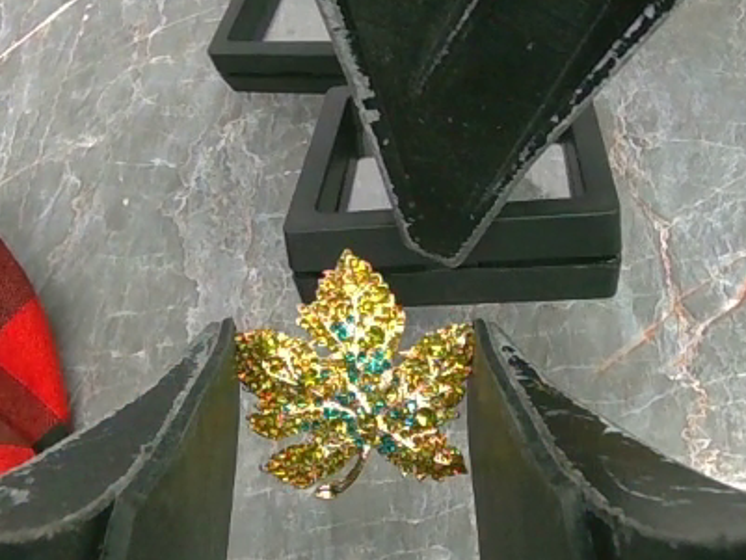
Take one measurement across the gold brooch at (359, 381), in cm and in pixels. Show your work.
Actual size: about 3.5 cm
Opposite edges: (339, 260), (372, 451)
Apparent size = sqrt((372 - 339)^2 + (451 - 260)^2) = 194 px
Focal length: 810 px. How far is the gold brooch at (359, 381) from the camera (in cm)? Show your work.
Distance from the camera = focal length * actual size / apparent size = 810 * 3.5 / 194 = 14.6 cm
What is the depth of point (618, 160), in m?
0.25
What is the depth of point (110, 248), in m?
0.30
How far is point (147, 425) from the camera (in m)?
0.10
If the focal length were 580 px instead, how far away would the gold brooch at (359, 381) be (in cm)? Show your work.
Distance from the camera = focal length * actual size / apparent size = 580 * 3.5 / 194 = 10.5 cm
